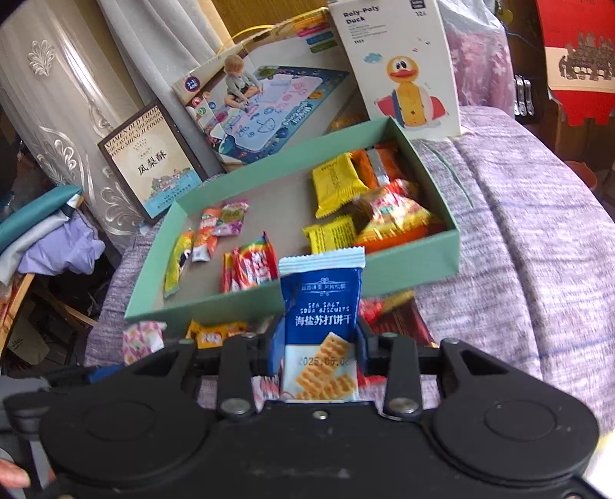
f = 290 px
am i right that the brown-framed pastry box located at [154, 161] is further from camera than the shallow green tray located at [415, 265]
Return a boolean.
True
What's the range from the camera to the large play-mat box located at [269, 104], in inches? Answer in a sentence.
The large play-mat box located at [269, 104] has a depth from the camera of 17.3 inches.
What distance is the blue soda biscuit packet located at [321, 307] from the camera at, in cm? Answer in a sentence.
The blue soda biscuit packet located at [321, 307] is at a depth of 13.4 centimetres.
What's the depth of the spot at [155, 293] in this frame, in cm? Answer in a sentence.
The spot at [155, 293] appears at a camera distance of 35.7 centimetres.
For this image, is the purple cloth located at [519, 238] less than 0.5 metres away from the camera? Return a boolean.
True
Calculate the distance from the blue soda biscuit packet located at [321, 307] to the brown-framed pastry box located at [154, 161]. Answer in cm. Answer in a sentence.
The distance of the blue soda biscuit packet located at [321, 307] from the brown-framed pastry box located at [154, 161] is about 54.6 centimetres.
